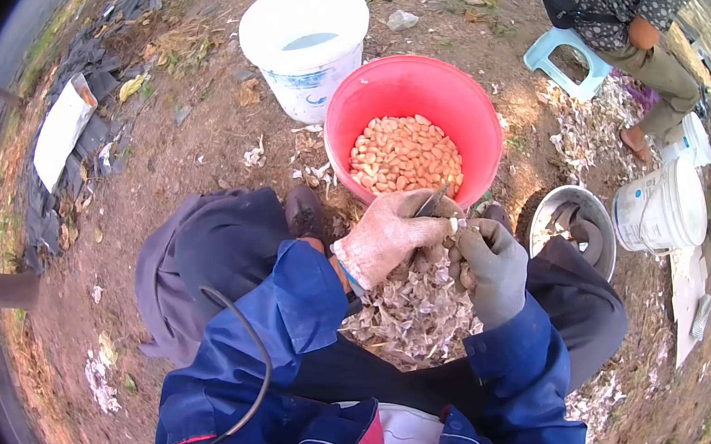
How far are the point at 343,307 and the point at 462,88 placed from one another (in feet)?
1.426

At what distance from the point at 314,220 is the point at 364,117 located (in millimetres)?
287

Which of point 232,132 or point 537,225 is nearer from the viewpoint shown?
point 537,225

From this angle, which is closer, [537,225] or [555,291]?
[555,291]

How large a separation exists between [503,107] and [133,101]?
4.760ft

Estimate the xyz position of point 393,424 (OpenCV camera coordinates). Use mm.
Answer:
(43, 248, 270)

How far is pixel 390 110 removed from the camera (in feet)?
2.066

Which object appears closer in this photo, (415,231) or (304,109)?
(415,231)

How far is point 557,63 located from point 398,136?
0.892 meters

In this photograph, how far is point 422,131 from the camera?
2.067ft

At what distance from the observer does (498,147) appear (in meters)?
0.426

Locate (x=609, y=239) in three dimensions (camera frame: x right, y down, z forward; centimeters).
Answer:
(79.0, 4.8, 59.6)

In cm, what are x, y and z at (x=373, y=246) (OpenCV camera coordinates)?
(1.9, 2.5, 28.3)

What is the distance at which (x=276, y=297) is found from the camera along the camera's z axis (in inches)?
11.09

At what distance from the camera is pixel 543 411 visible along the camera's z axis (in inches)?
9.23

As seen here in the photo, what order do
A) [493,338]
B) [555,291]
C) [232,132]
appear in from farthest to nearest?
[232,132] → [555,291] → [493,338]

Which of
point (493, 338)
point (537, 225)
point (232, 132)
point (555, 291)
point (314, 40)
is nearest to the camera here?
point (493, 338)

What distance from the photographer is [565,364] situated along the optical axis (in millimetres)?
255

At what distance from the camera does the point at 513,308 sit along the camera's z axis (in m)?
0.258

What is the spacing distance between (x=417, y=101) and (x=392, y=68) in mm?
136

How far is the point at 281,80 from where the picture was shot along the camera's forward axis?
0.530 meters

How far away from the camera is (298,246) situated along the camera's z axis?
12.97 inches

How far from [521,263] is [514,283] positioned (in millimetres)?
26
